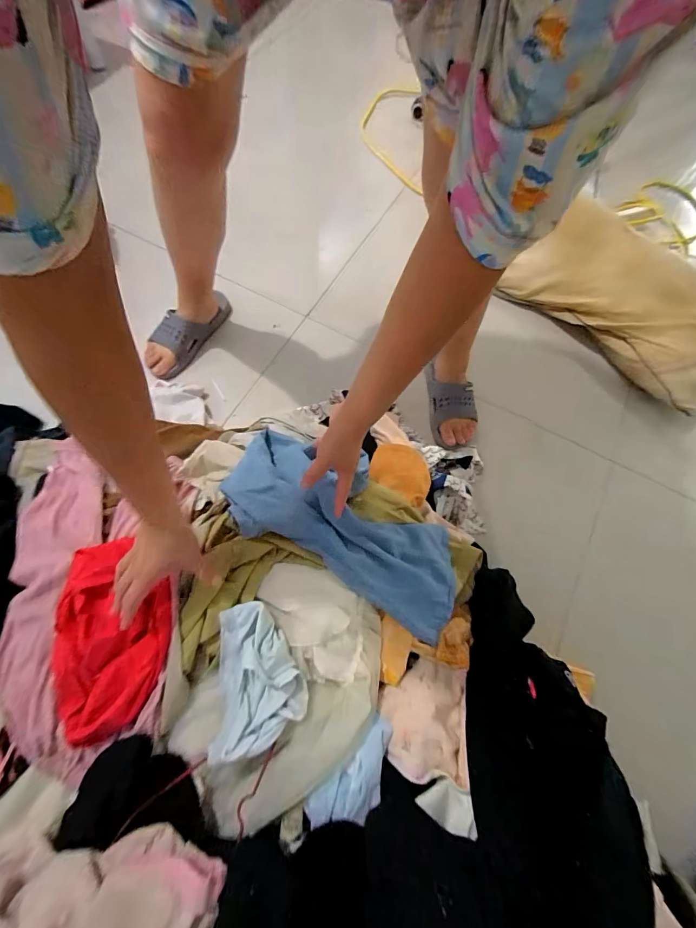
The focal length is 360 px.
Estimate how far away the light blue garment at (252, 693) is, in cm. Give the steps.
Edges: (254, 600), (238, 762)
Real size ≈ 21.7 cm
Apparent size = sqrt((254 - 238)^2 + (762 - 600)^2) = 163 px
Depth = focal length * real size / apparent size = 360 * 21.7 / 163 = 47.9 cm
